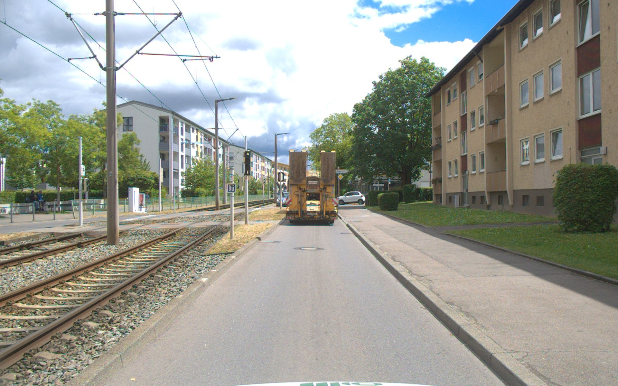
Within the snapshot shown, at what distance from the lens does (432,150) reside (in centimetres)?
4791

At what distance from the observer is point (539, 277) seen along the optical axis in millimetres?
8551

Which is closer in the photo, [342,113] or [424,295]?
[424,295]

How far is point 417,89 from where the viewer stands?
156 feet

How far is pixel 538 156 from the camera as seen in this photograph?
24549mm

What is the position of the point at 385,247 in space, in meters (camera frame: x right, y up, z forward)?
(1.93, -1.47, 13.99)

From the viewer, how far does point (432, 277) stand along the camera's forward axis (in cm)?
889

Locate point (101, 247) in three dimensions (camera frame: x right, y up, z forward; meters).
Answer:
(-6.53, -1.70, 15.99)

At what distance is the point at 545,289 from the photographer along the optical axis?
24.6ft

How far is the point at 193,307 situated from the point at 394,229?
13.7 metres

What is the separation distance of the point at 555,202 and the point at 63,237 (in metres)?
17.6

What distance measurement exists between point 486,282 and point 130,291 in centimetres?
590

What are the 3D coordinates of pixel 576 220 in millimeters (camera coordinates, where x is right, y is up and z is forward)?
(7228, -814, 14296)

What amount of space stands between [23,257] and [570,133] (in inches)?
792

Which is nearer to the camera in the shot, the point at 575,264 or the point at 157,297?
the point at 157,297

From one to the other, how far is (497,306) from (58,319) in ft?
19.2

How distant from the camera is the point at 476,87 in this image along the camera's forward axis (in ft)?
111

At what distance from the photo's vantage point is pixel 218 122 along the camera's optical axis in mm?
46465

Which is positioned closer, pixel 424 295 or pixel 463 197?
pixel 424 295

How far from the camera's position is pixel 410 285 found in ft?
28.7

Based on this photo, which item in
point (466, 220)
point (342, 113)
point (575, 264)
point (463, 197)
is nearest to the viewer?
point (575, 264)

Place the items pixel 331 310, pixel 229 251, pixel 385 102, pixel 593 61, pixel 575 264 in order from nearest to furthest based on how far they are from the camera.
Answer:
pixel 331 310 < pixel 575 264 < pixel 229 251 < pixel 593 61 < pixel 385 102

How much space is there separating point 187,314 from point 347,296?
250 centimetres
